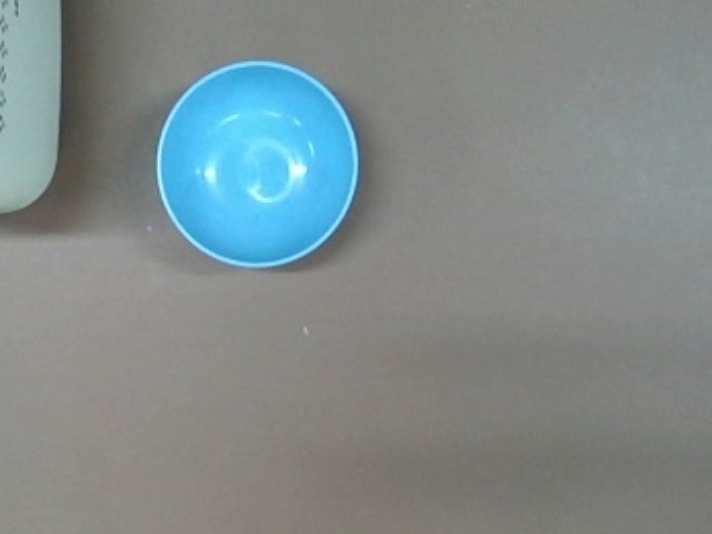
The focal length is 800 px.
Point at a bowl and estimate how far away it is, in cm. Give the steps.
Position in the image: (258, 156)
Edges: (257, 60), (257, 267)
Apparent size = 267 - 60 = 207 px
Real size ≈ 13.8 cm
Depth = focal length × real size / apparent size = 800 × 13.8 / 207 = 53.3 cm
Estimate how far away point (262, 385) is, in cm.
61.2
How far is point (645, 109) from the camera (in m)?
0.57
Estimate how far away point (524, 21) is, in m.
0.56
